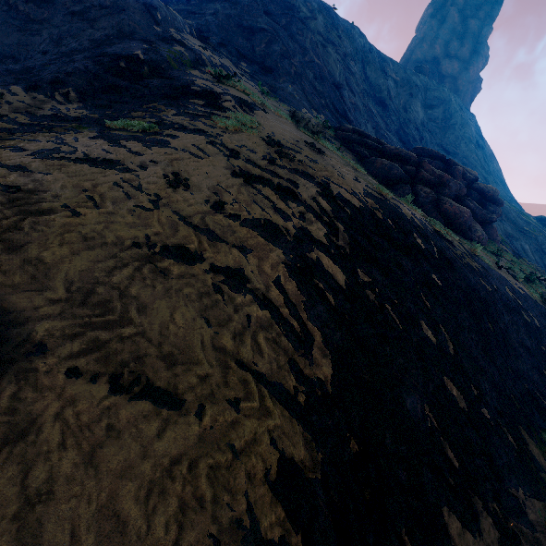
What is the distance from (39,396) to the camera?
193 cm

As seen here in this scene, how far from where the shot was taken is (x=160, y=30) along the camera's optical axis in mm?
15802

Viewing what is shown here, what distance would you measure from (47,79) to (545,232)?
164ft

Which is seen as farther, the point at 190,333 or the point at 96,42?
the point at 96,42

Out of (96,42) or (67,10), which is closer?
(96,42)

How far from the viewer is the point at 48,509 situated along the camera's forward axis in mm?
1540

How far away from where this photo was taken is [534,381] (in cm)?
896

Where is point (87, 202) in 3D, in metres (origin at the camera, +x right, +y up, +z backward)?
(-2.40, 0.91, -3.90)

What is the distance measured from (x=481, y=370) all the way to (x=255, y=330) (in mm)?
6245

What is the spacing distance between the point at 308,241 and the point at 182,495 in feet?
13.6

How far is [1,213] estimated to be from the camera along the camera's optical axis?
3285mm

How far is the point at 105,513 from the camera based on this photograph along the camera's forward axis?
5.27 ft

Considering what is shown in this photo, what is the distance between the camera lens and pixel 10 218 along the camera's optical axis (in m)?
3.22

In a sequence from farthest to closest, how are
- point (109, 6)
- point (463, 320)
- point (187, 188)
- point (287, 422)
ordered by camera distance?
point (109, 6)
point (463, 320)
point (187, 188)
point (287, 422)

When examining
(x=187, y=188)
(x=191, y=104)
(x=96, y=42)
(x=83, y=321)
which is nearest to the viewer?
(x=83, y=321)

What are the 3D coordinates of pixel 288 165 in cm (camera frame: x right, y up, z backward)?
(40, 269, -747)

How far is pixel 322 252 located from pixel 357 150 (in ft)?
47.9

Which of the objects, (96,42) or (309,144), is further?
(96,42)

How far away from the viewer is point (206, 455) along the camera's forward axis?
80.0 inches

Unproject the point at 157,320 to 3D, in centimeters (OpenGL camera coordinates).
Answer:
(-105, -43, -272)

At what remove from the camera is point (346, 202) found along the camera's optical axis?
7.39m

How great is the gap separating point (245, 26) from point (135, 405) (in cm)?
3158

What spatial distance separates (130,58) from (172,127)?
7.16m
